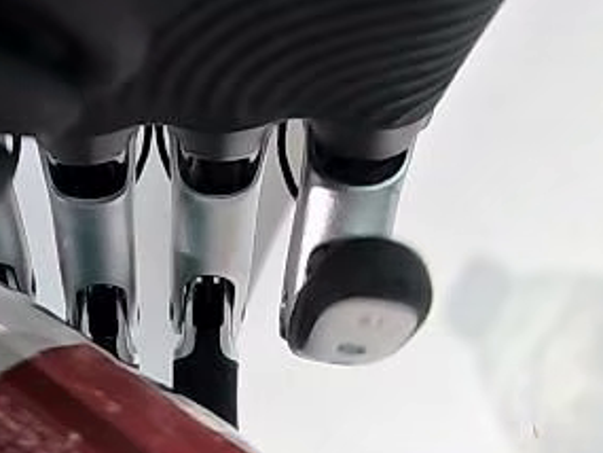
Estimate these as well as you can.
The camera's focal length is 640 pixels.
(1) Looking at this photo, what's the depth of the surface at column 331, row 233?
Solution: Approximately 5.1 in
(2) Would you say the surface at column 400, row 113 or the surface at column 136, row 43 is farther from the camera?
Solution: The surface at column 400, row 113
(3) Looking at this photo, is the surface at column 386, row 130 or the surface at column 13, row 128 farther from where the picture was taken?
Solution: The surface at column 386, row 130
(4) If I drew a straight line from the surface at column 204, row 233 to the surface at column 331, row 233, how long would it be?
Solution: Approximately 1.1 in
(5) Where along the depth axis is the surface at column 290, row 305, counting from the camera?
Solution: Approximately 5.3 in
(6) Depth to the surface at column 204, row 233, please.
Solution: Approximately 5.5 in
